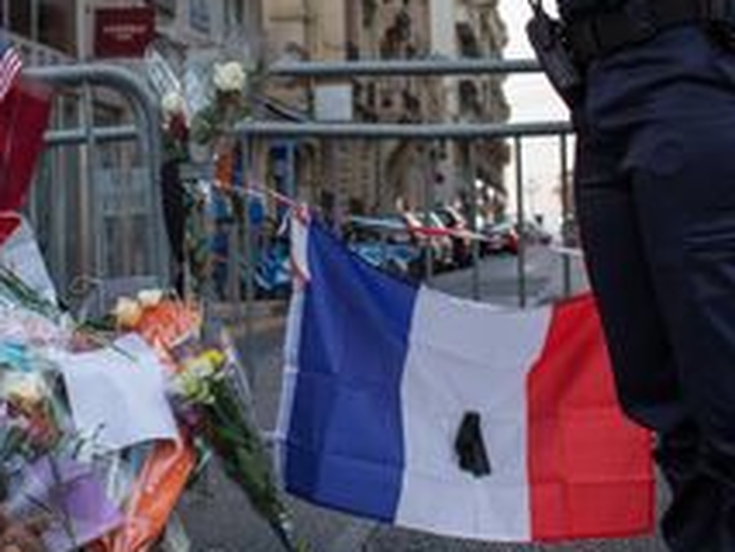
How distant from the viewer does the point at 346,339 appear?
4044 mm

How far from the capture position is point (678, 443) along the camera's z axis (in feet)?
9.17

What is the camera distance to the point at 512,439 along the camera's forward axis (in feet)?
13.3

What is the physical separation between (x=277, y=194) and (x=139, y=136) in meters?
0.53

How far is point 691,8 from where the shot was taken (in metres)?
2.52

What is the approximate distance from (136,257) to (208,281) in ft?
0.76

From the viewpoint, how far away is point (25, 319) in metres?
3.59

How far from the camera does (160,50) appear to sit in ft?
13.5

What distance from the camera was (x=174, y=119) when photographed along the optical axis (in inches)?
158

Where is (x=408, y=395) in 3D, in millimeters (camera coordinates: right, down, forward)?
(103, 301, 4049)

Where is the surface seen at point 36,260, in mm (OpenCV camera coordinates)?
(-834, -39, 3911)

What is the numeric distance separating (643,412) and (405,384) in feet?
4.29

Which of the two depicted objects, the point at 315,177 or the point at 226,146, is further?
the point at 315,177

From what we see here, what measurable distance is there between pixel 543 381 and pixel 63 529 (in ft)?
4.39

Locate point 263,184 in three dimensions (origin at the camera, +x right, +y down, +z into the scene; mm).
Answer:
(-327, -289, 4913)

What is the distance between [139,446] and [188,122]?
2.93ft

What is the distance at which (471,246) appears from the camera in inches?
190

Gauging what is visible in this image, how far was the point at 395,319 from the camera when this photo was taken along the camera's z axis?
4.08 metres

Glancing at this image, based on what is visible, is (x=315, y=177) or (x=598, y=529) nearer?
(x=598, y=529)

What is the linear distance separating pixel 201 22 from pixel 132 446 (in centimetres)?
2841
